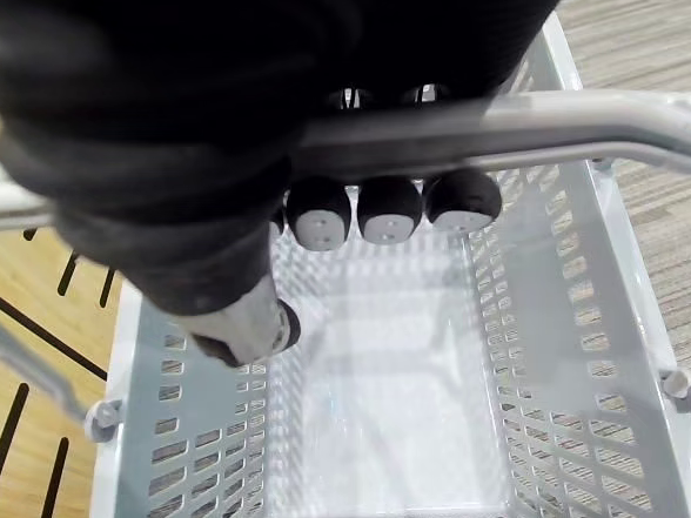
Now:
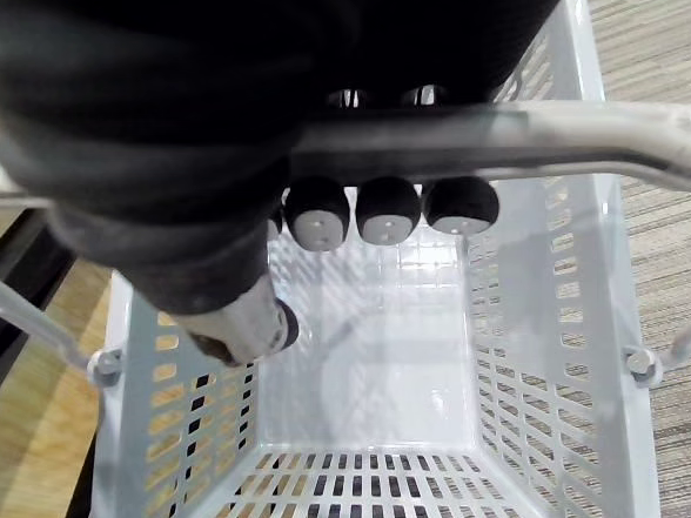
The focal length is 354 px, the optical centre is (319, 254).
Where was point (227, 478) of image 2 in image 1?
out of view
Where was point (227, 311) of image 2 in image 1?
on the gripper
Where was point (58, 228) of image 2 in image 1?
on the gripper
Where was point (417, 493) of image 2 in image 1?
out of view
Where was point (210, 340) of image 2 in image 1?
on the gripper
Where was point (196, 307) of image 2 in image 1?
on the gripper
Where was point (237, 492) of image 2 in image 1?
out of view
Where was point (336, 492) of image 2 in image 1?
out of view
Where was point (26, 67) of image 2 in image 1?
on the gripper
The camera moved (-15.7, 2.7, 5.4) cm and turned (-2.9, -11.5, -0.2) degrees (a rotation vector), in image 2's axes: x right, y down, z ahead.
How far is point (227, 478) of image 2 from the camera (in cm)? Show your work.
In image 1: out of view, so can't triangulate
Estimated depth ≈ 27.9 cm
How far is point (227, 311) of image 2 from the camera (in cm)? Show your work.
In image 1: it moves with the camera, so can't triangulate
Estimated depth ≈ 8.0 cm
